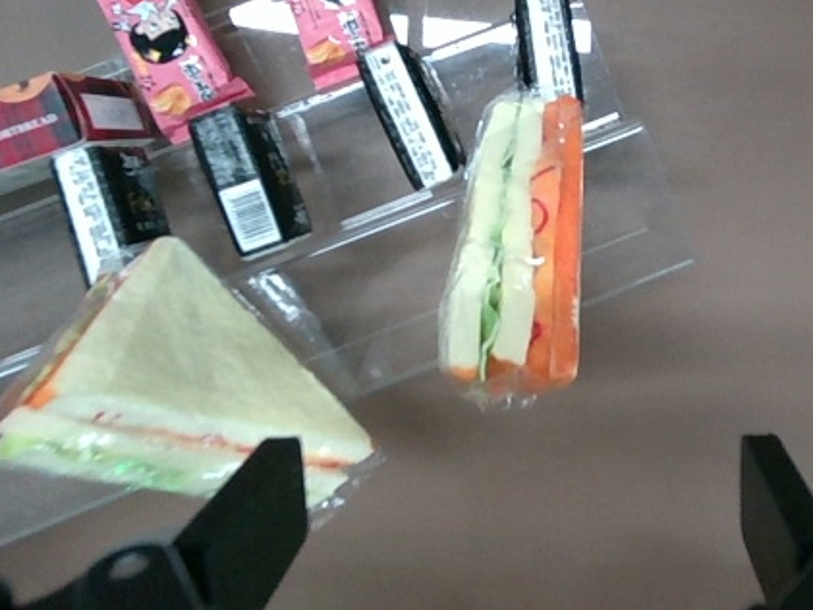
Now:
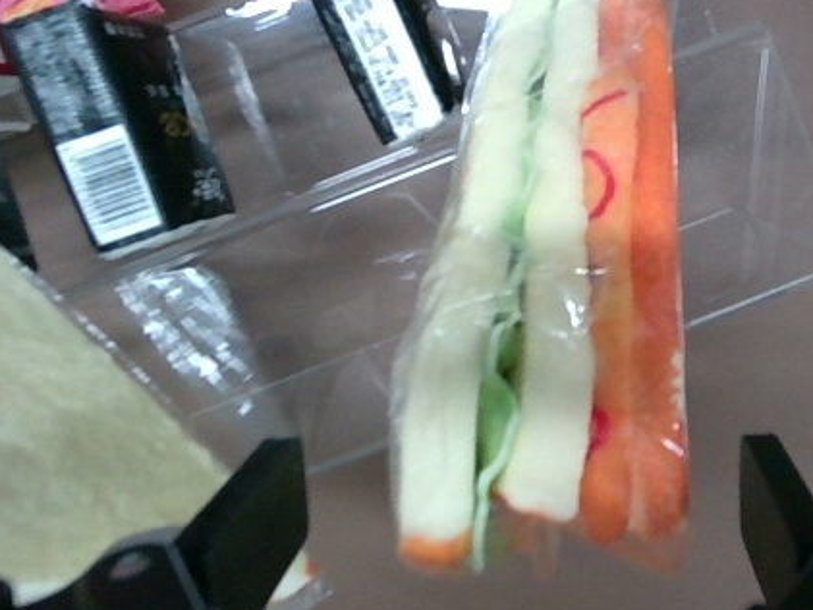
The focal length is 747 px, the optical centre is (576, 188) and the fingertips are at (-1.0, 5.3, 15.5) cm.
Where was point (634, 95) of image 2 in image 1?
[559, 169]
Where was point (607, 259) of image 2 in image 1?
[543, 253]
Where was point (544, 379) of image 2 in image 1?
[511, 307]
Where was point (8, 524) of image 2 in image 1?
[231, 396]
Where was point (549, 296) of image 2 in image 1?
[513, 270]
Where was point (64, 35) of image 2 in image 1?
[225, 126]
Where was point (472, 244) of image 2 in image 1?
[476, 246]
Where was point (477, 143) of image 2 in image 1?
[476, 195]
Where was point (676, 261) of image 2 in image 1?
[578, 254]
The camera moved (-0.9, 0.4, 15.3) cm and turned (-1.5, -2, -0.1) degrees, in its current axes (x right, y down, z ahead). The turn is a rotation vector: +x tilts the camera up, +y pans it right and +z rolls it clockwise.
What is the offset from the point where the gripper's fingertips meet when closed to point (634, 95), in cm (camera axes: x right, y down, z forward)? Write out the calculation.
Match in image 1: (559, 169)
Lens distortion: small
Without the rotation = (559, 169) rotated by (1.5, 2, 0.1) degrees = (585, 149)
Shift in y = 149 − 95 = 54 px
Pixels from centre = 149 − 188 = -39 px
Depth = (focal length × move down − pixels from centre × move ahead) / shift = (747 × 0.4 − (-39) × 15.3) / 54 = (298.8 − (-596.7)) / 54 = 895.5 / 54 = 16.6 cm
Right of the camera = (x − centre x) × depth / focal length = (634 − 576) × 16.6 / 747 = 1.3 cm
Down from the camera = (y − centre y) × depth / focal length = (95 − 188) × 16.6 / 747 = -2.1 cm
Offset = (right, down, depth) − fingertips = (1.3, -2.1, 16.6) − (-1.0, 5.3, 15.5) = (2.3, -7.4, 1.1) cm
Would closing now pinch that exact spot? no
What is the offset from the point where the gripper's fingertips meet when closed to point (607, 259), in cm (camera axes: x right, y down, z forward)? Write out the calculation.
Match in image 1: (543, 253)
Lens distortion: small
Without the rotation = (543, 253) rotated by (1.5, 2, 0.1) degrees = (569, 233)
Shift in x = 569 − 607 = -38 px
Pixels from centre = 569 − 576 = -7 px
Depth = (focal length × move right − pixels from centre × move ahead) / shift = (747 × (-0.9) − (-7) × 15.3) / (-38) = (-672.3 − (-107.1)) / (-38) = -565.2 / (-38) = 14.9 cm
Right of the camera = (x − centre x) × depth / focal length = (607 − 576) × 14.9 / 747 = 0.6 cm
Down from the camera = (y − centre y) × depth / focal length = (259 − 188) × 14.9 / 747 = 1.4 cm
Offset = (right, down, depth) − fingertips = (0.6, 1.4, 14.9) − (-1.0, 5.3, 15.5) = (1.6, -3.9, -0.6) cm
Would closing now pinch that exact spot? no
